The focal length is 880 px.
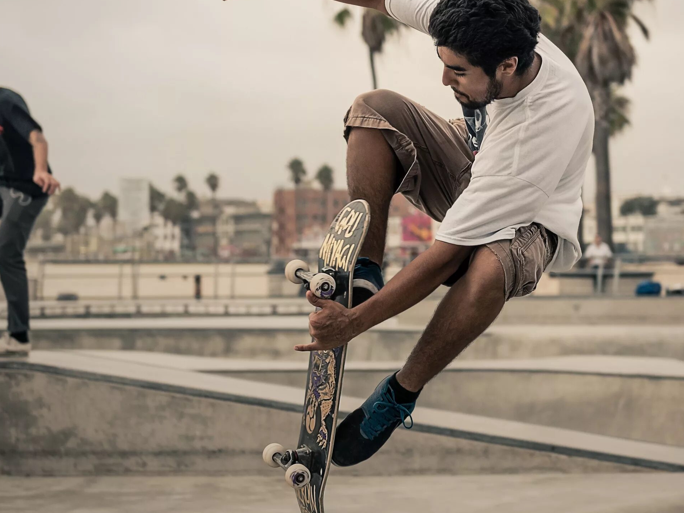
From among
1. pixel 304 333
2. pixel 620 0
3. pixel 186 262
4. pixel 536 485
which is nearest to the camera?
pixel 536 485

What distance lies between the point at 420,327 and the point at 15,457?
24.0ft

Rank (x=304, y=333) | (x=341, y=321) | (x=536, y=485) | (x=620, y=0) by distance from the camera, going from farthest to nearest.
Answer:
(x=620, y=0)
(x=304, y=333)
(x=536, y=485)
(x=341, y=321)

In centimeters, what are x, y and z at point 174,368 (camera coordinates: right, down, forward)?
(-145, 97, 784)

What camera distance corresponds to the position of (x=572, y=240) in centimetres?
322

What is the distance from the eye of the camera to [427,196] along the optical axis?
365 centimetres

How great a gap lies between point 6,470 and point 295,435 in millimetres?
2138

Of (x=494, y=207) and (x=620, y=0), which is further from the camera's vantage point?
(x=620, y=0)

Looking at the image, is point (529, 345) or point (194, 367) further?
point (529, 345)

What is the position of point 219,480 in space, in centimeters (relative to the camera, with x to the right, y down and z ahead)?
(-87, 160, 645)

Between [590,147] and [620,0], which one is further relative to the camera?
[620,0]

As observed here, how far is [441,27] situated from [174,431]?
4630 mm

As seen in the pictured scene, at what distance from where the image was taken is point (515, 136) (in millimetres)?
2909

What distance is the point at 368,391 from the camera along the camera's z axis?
344 inches

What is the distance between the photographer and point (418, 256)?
2.75 meters

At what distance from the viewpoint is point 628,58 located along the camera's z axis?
28559mm

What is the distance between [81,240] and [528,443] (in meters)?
60.4

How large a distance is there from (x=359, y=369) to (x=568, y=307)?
6783 millimetres

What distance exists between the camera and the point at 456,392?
8752 millimetres

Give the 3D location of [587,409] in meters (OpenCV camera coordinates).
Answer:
(2.41, 1.51, 8.60)

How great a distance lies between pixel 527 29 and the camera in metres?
2.89

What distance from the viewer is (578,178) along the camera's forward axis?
10.4ft

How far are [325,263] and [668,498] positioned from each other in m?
3.06
